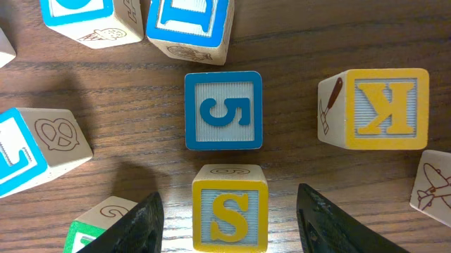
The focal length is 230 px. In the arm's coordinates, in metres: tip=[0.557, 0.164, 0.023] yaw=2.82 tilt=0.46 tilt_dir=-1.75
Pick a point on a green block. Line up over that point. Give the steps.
Green block: pixel (83, 234)
Where the gripper would land: (222, 209)
Error right in the image ≈ -0.057 m
Error up in the image ≈ -0.012 m
Image right, in the arm's axes = (cos(yaw), sin(yaw)) = (cos(2.82), sin(2.82)) = (-0.949, 0.316)
Image up, in the arm's axes = (-sin(yaw), cos(yaw)) = (-0.316, -0.949)
Move = error right · image right + error up · image up = -0.057 · (-0.949, 0.316) + (-0.012) · (-0.316, -0.949) = (0.058, -0.007) m
Target = tip + move = (0.557, 0.164) + (0.058, -0.007) = (0.615, 0.157) m
Distance to move = √(0.058² + (-0.007)²) = 0.058 m
Lined up before the move (within 0.02 m)? 0.058 ≥ 0.02, so no
